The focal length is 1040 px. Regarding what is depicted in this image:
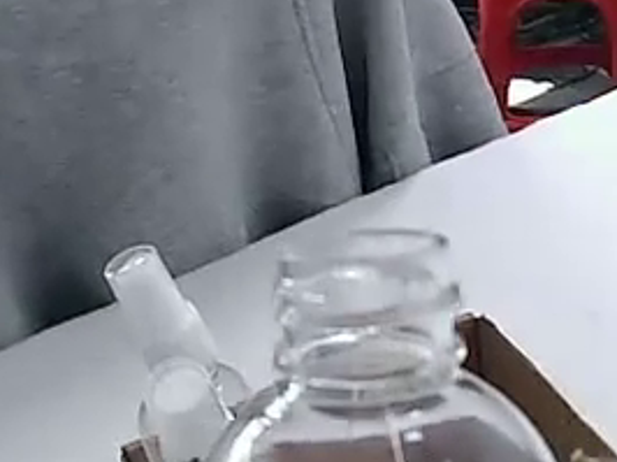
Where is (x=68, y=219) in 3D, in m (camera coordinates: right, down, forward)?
(-0.121, -0.006, 0.529)

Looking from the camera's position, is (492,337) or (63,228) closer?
(492,337)

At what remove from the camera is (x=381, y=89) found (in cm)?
59.7

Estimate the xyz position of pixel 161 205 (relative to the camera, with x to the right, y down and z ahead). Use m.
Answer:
(-0.077, -0.013, 0.546)

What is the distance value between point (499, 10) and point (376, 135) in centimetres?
116.9

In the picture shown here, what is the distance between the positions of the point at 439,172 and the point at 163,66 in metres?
0.19

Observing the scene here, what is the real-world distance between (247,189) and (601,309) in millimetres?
203

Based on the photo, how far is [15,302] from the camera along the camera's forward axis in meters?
0.53

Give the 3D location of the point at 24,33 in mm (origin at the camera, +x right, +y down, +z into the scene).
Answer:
(-126, -88, 471)

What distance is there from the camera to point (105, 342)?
0.53 meters

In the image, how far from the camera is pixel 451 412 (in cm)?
11.8

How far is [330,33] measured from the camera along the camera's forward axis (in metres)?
0.57

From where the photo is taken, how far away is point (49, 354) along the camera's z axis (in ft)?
1.73

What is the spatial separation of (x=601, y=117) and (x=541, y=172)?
0.07m

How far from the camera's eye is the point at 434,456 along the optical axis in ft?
0.37

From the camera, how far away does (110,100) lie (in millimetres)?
505

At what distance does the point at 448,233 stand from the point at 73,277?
201mm

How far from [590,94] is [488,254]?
132.6 centimetres

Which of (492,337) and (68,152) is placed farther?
(68,152)

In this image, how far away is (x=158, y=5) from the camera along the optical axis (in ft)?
1.63
